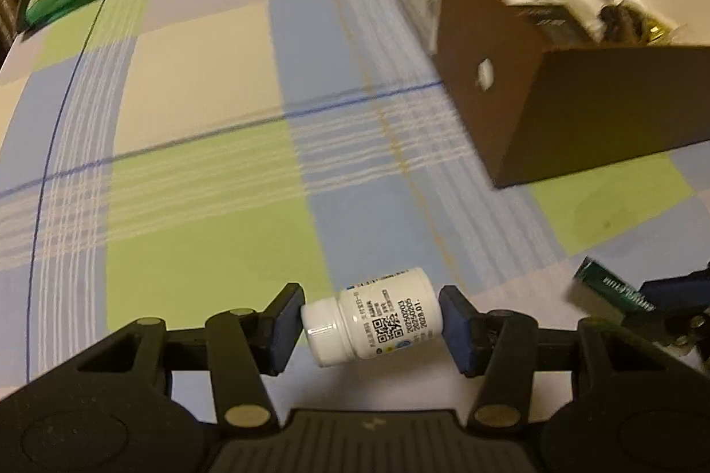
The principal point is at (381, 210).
Measured from the camera, what are the coordinates of the small white pill bottle along x right, y down, z forward? Please use millimeters.
Answer: (5, 40, 134)
